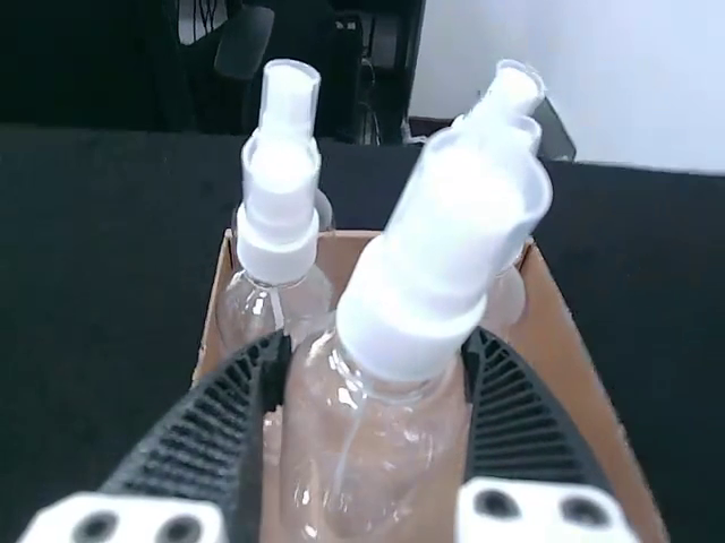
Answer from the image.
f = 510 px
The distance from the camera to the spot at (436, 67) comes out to 1594 millimeters.
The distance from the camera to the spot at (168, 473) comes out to 86 millimeters.
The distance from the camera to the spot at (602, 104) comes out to 1010 millimeters.
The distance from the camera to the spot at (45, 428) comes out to 227 millimeters.
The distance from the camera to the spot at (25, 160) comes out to 365 millimeters.
